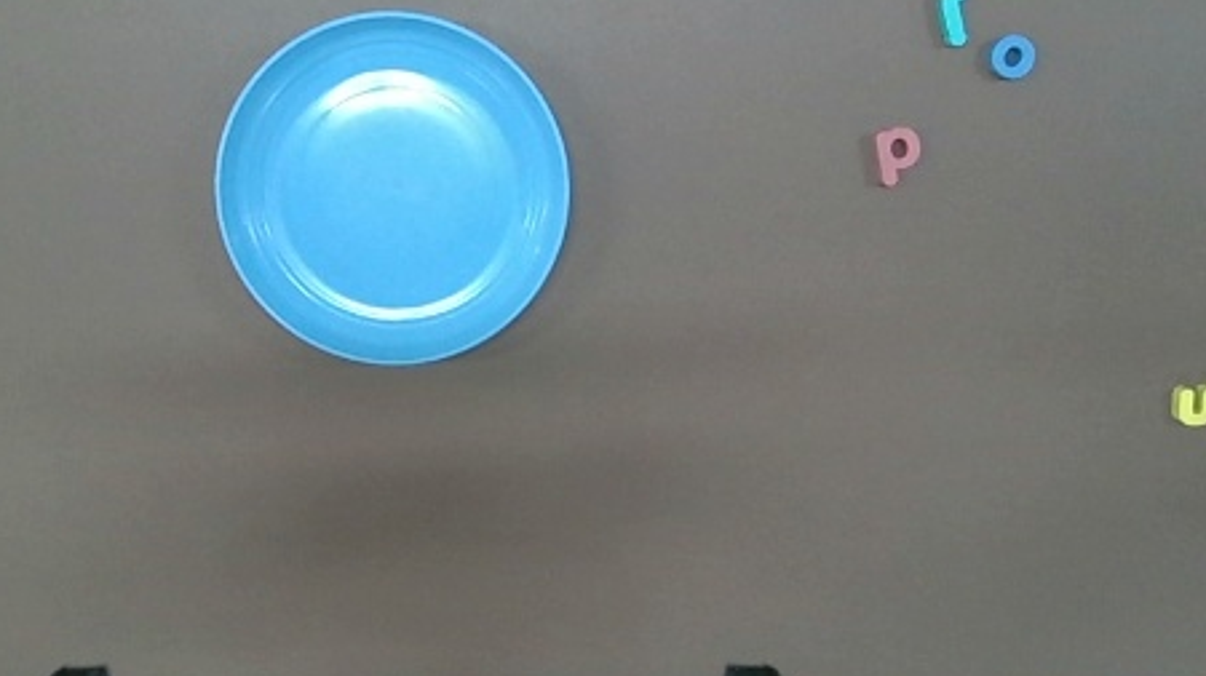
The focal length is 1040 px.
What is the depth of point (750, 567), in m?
0.650
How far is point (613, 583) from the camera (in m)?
0.650
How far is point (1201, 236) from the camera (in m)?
0.620
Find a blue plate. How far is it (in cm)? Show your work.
Location: (394, 188)
Edge pixels: (215, 188), (570, 188)
Apparent span = 570 - 215 = 355 px
Real span ≈ 20.0 cm
Distance = focal length * real span / apparent span = 1040 * 20.0 / 355 = 58.6 cm
